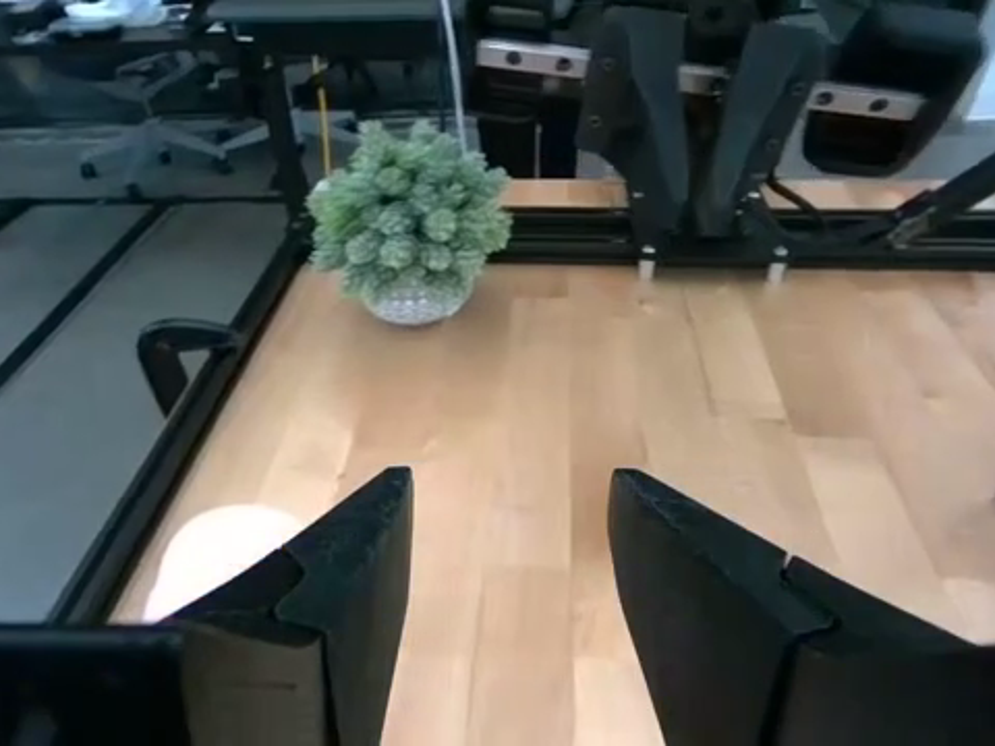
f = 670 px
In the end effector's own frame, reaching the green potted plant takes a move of 43 millimeters to the left, 2 millimeters up and 360 millimeters forward.
